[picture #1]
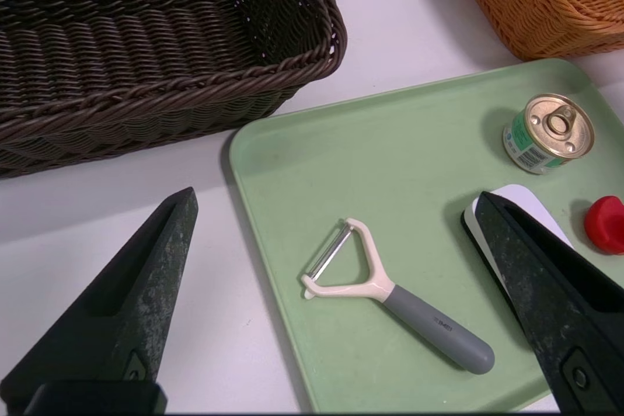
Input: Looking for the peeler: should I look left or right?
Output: right
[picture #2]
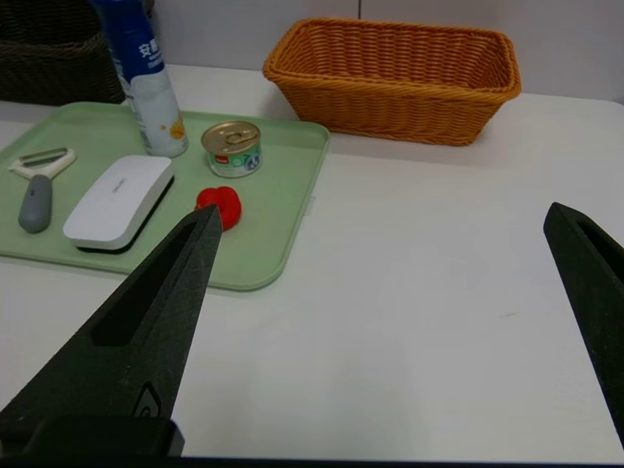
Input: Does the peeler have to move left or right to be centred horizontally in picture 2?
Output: right
